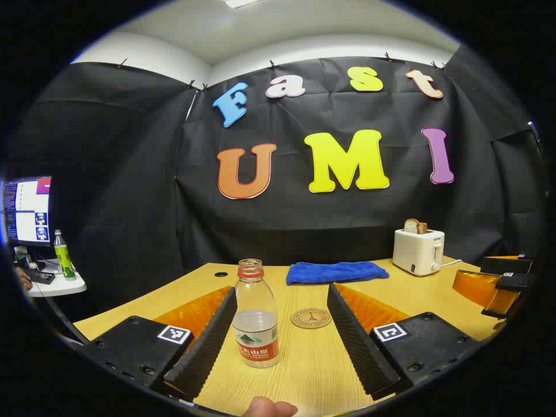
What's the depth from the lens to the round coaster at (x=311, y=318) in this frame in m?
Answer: Around 0.326m.
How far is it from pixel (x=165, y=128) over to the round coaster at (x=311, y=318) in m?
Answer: Around 1.130m.
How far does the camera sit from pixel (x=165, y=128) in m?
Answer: Around 0.791m.
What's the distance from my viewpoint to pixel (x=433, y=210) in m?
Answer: Around 0.624m.
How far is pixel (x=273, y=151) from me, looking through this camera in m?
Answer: Around 0.793m.
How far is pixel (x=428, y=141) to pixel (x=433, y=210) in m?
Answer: Around 0.384m.
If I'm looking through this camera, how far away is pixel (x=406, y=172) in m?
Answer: Around 0.659m.
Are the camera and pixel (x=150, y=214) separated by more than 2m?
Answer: Nope.
